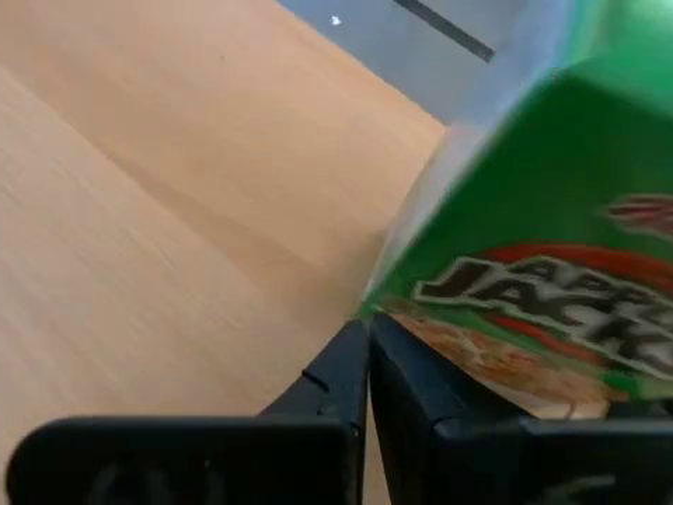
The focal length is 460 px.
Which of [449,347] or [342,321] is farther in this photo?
[342,321]

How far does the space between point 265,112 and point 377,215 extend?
62mm

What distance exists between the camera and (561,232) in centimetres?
7.8

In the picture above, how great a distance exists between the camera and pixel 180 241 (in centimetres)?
15.5

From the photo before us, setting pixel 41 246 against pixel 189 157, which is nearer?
pixel 41 246

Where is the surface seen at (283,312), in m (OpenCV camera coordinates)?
(-0.018, 0.020, 0.152)

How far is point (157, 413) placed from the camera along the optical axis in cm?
13.3

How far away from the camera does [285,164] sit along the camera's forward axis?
0.573ft

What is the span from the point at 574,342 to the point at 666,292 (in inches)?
1.21

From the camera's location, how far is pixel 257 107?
7.20 inches

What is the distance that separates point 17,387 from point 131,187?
0.07 m

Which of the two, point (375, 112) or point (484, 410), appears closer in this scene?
point (484, 410)

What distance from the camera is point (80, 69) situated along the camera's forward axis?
17.4cm

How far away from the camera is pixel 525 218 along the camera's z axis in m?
0.08

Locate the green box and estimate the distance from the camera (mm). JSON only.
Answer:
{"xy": [569, 239], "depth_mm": 79}

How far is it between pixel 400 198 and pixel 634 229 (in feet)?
0.36

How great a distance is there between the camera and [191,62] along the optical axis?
185mm

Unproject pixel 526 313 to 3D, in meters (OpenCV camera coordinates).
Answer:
(0.043, 0.014, 0.104)
